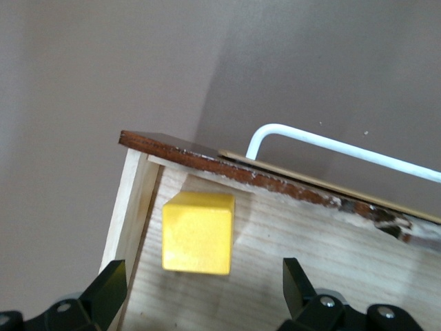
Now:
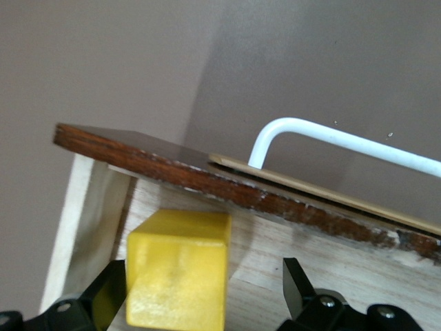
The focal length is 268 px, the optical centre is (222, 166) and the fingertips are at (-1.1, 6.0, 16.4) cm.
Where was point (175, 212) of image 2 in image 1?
[193, 193]
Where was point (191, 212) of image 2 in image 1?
[205, 193]
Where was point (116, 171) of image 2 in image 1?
[153, 162]
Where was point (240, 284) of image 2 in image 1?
[241, 248]
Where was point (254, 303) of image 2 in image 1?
[252, 262]
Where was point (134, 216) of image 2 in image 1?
[161, 197]
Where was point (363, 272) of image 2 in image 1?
[333, 237]
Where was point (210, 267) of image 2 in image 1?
[220, 227]
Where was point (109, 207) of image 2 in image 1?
[145, 189]
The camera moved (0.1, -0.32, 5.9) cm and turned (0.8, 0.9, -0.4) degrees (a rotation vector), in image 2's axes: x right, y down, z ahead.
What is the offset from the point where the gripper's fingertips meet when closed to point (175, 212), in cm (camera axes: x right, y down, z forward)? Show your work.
Same point in image 1: (193, 193)
Lens distortion: small
Without the rotation = (193, 193) rotated by (-0.8, -0.9, 0.4) degrees = (188, 197)
Parallax in y = 197 − 212 = -15 px
Pixels from centre = 197 − 166 = 31 px
Depth = (focal length × move down − pixels from centre × move ahead) / parallax = (268 × (-0.32) − 31 × 5.9) / (-15) = (-85.76 − 182.9) / (-15) = -268.66 / (-15) = 17.9 cm
Right of the camera = (x − centre x) × depth / focal length = (175 − 222) × 17.9 / 268 = -3.1 cm
Down from the camera = (y − centre y) × depth / focal length = (212 − 166) × 17.9 / 268 = 3.1 cm
Offset = (right, down, depth) − fingertips = (-3.1, 3.1, 17.9) − (-1.1, 6.0, 16.4) = (-2.0, -2.9, 1.5) cm
Would closing now pinch that exact spot? no
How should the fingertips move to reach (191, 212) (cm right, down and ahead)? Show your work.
Same point in image 1: (205, 193)
Lens distortion: small
Without the rotation = (205, 193) rotated by (-0.8, -0.9, 0.4) degrees = (201, 197)
Parallax in y = 197 − 212 = -15 px
Pixels from centre = 197 − 166 = 31 px
Depth = (focal length × move down − pixels from centre × move ahead) / parallax = (268 × (-0.32) − 31 × 5.9) / (-15) = (-85.76 − 182.9) / (-15) = -268.66 / (-15) = 17.9 cm
Right of the camera = (x − centre x) × depth / focal length = (191 − 222) × 17.9 / 268 = -2.1 cm
Down from the camera = (y − centre y) × depth / focal length = (212 − 166) × 17.9 / 268 = 3.1 cm
Offset = (right, down, depth) − fingertips = (-2.1, 3.1, 17.9) − (-1.1, 6.0, 16.4) = (-1.0, -2.9, 1.5) cm
Would closing now pinch that exact spot? no
